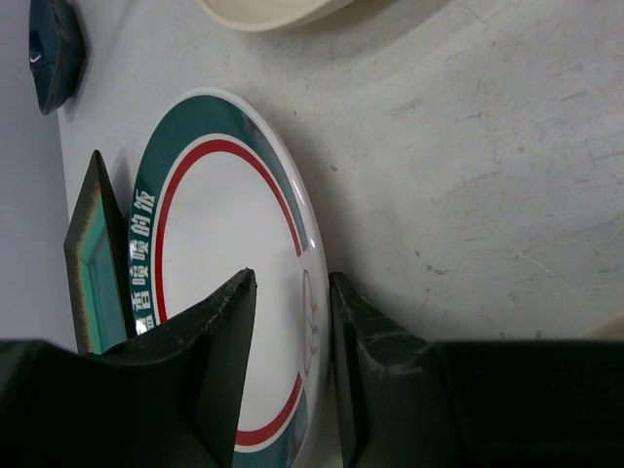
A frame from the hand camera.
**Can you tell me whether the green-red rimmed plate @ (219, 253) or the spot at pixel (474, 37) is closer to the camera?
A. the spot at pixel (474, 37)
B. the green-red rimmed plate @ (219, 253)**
A

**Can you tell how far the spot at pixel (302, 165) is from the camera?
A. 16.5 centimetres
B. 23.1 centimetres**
A

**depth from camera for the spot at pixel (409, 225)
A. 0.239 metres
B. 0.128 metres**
B

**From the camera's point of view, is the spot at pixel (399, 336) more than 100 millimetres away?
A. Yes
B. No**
B

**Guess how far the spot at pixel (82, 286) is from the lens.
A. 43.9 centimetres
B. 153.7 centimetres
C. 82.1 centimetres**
A

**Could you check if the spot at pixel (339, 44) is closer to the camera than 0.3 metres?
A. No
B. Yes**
B

